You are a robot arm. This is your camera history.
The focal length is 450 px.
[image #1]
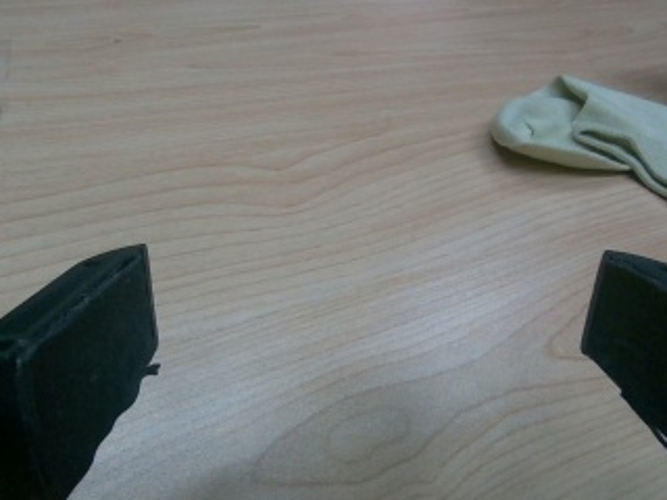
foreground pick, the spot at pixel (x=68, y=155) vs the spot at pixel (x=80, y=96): the spot at pixel (x=68, y=155)
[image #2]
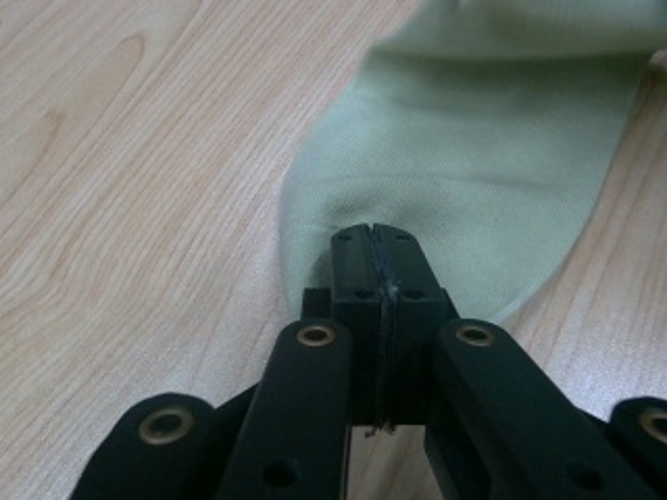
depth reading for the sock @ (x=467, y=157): 113 millimetres
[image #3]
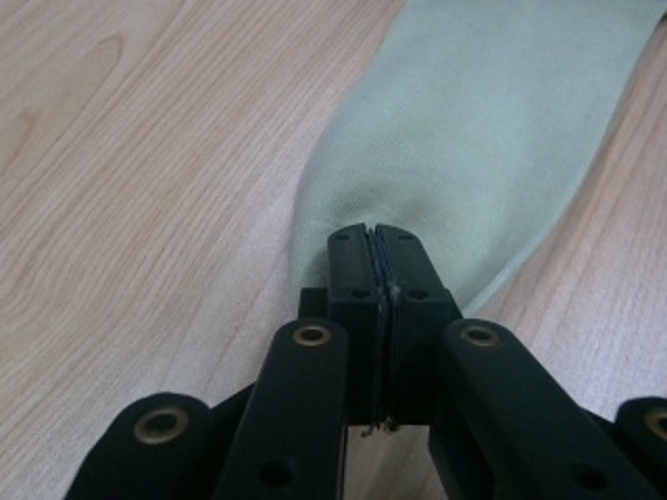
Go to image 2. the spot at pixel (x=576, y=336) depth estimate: 104 millimetres
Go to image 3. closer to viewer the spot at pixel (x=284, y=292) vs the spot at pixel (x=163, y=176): the spot at pixel (x=284, y=292)
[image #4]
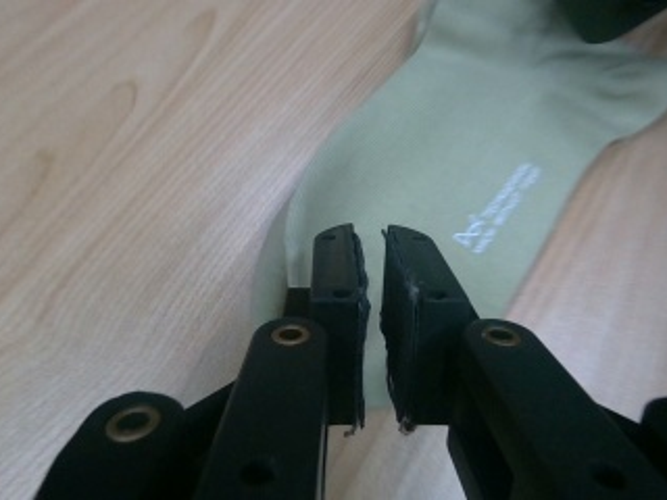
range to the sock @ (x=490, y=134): 170 millimetres
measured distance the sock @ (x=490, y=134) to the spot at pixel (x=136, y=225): 132 millimetres
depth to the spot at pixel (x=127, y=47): 189 millimetres
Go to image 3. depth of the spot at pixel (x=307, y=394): 59 millimetres
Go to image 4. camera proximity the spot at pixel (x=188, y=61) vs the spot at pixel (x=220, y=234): the spot at pixel (x=220, y=234)
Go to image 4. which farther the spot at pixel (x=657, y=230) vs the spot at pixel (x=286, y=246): the spot at pixel (x=657, y=230)
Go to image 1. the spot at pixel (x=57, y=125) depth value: 215 millimetres
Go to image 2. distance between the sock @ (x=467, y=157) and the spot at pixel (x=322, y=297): 54 millimetres
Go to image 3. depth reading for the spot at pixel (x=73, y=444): 102 millimetres
